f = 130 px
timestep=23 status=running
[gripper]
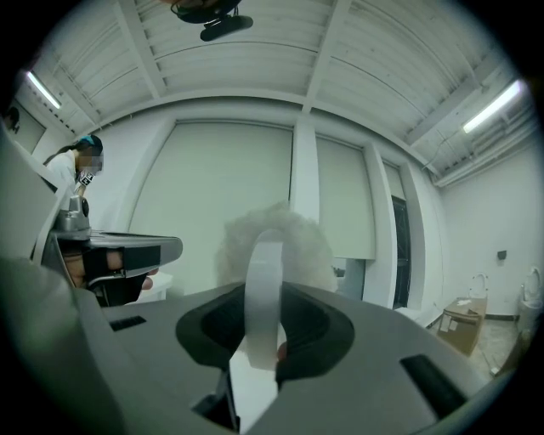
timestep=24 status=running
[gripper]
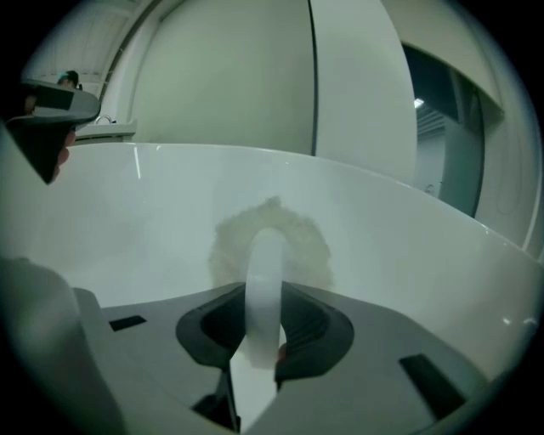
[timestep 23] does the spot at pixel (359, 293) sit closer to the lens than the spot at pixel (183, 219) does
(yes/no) No
